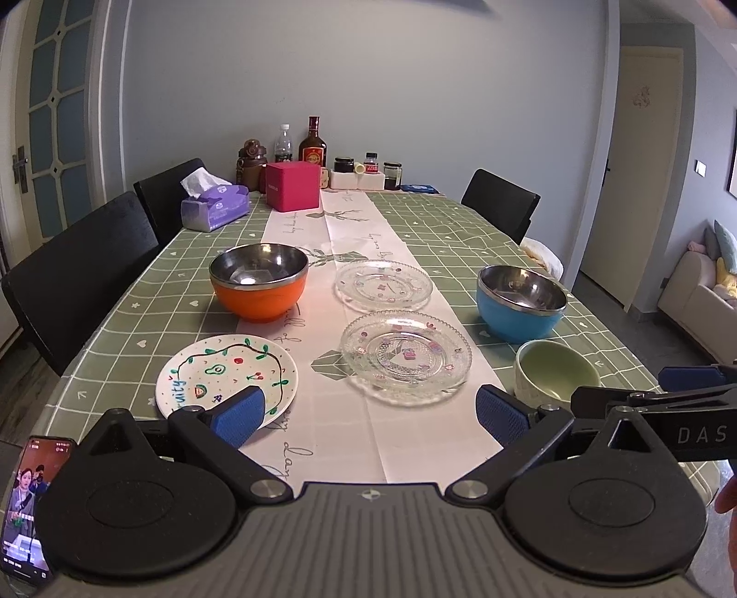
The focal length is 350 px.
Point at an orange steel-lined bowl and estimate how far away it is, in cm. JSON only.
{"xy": [258, 286], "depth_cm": 37.1}
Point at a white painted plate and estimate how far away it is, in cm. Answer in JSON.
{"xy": [221, 377], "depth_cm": 32.5}
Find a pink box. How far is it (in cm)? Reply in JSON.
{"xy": [294, 186], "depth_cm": 83.8}
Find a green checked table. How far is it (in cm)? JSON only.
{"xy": [460, 230], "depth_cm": 82.6}
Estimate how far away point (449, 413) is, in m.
0.321
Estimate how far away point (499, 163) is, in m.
1.272
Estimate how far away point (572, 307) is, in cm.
54.0
